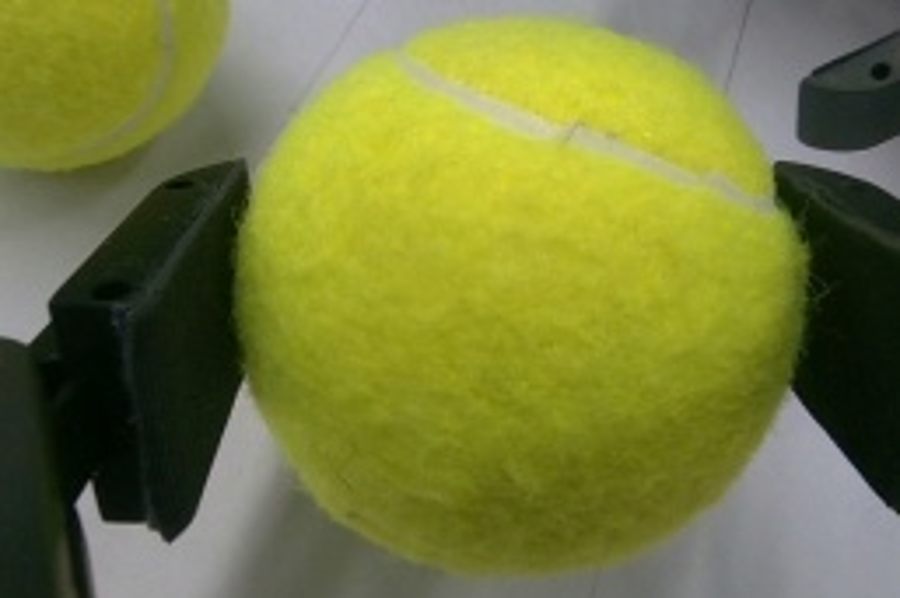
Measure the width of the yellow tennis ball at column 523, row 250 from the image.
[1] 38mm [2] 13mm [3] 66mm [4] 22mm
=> [3]
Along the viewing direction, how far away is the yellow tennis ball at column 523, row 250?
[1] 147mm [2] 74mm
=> [2]
